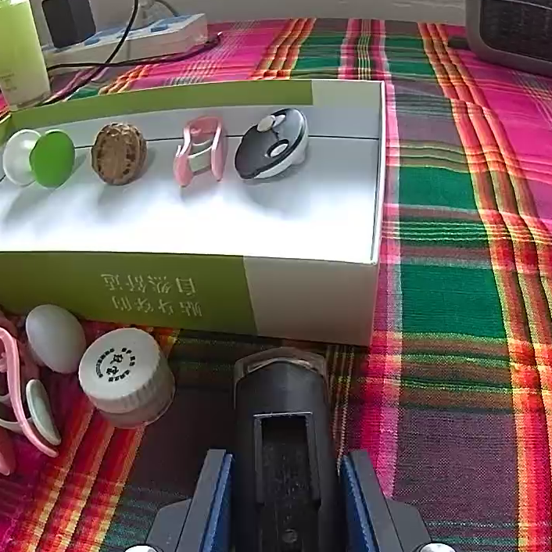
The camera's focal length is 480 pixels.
(1) How wide is the white bottle cap seen at (127, 379) from the gripper's point of view?
(A) 14 mm
(B) 25 mm
(C) 45 mm
Solution: (B) 25 mm
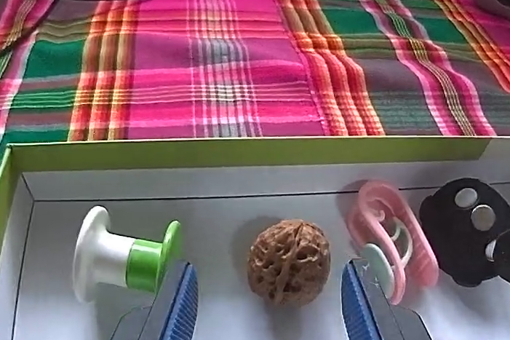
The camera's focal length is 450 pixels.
(2) How wide is the walnut from the gripper's point of view?
(A) 58 mm
(B) 40 mm
(C) 27 mm
Solution: (C) 27 mm
